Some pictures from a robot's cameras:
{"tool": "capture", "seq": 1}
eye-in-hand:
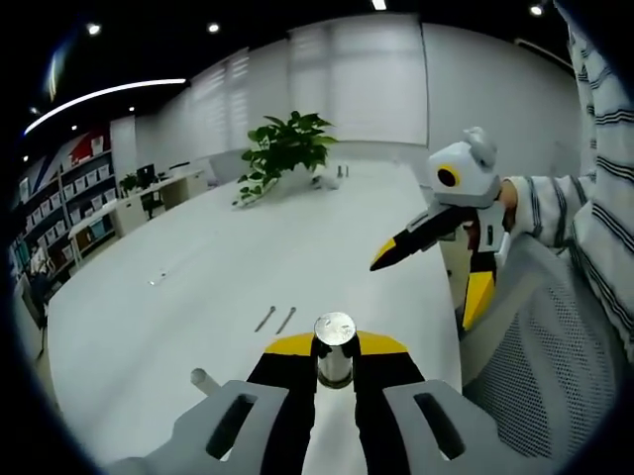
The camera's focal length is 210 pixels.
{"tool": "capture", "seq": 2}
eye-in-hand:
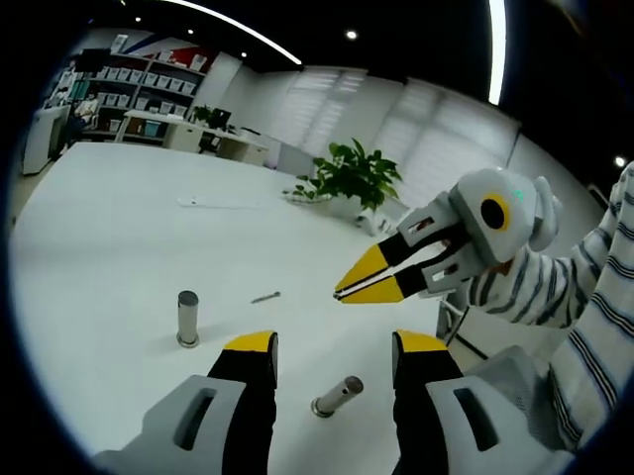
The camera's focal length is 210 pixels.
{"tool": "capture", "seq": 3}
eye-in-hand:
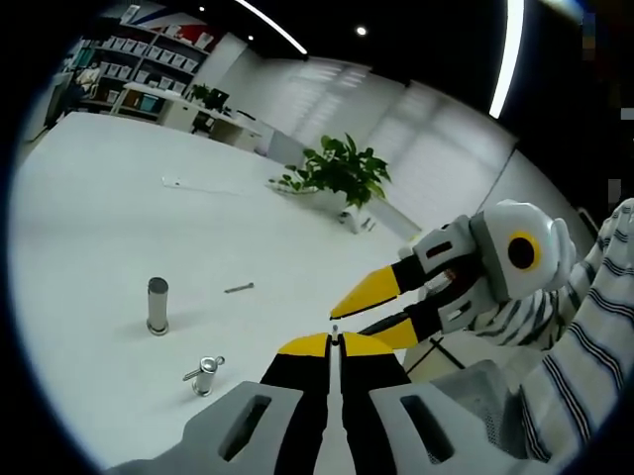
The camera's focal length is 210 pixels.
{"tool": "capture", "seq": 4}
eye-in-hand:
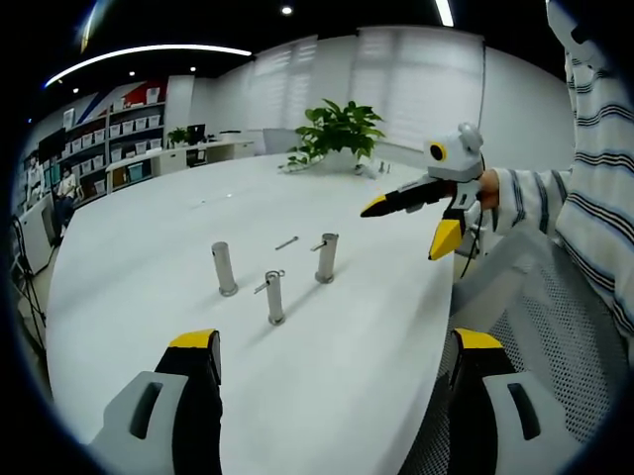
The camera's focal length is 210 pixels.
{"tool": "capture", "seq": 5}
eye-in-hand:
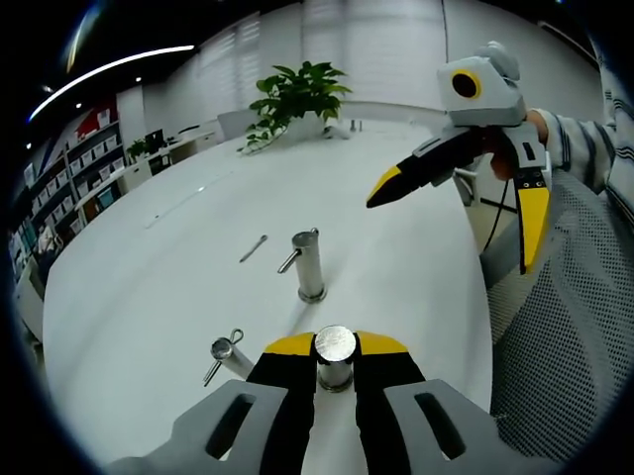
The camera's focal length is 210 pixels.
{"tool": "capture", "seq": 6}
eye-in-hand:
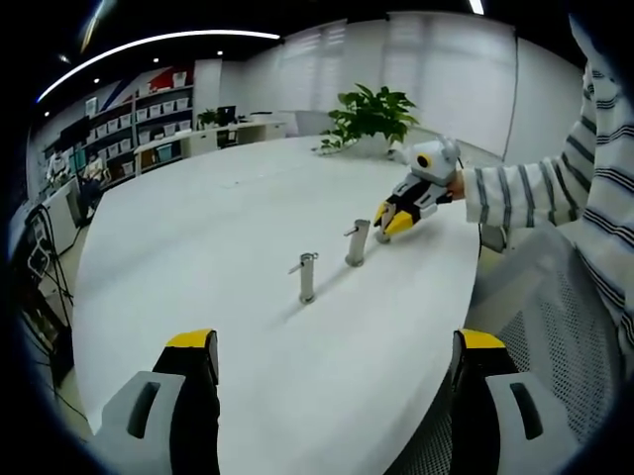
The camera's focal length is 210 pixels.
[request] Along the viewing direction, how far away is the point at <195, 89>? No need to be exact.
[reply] Approximately 3.2 meters
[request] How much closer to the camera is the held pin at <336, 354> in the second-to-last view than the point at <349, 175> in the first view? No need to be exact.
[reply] 1.1 meters
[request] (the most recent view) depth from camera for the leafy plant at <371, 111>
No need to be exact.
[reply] Approximately 0.8 meters
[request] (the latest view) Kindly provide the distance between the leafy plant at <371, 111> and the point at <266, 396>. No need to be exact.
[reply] Approximately 1.0 meters
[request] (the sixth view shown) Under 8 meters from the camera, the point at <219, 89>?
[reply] Yes
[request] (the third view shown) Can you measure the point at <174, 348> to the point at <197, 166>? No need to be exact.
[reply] Approximately 0.6 meters
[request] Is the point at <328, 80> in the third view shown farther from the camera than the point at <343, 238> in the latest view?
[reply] Yes
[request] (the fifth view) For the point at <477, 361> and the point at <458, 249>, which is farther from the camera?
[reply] The point at <458, 249>
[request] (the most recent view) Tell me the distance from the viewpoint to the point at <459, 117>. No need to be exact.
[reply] Approximately 1.7 meters
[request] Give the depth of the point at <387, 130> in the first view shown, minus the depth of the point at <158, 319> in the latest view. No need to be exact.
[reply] 1.9 meters
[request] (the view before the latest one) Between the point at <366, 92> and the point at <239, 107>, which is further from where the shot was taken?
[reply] The point at <239, 107>
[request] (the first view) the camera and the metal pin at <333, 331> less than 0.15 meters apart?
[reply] Yes
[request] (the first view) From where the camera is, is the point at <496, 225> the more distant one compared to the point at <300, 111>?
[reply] No
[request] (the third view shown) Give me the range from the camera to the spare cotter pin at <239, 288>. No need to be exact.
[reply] Approximately 0.3 meters
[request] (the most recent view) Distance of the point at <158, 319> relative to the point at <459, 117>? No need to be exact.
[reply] Approximately 2.7 meters
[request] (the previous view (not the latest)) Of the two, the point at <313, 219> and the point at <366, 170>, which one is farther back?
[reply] The point at <366, 170>
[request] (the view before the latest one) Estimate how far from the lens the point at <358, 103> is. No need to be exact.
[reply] Approximately 2.0 meters
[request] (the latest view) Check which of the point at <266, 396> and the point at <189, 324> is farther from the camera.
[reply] The point at <189, 324>
